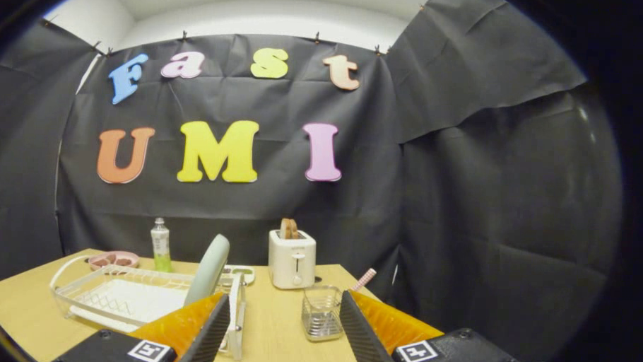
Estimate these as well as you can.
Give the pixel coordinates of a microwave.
No microwave in view, so I can't say.
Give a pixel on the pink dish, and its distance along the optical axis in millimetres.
[113, 259], 518 mm
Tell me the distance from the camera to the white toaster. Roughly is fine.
605 mm
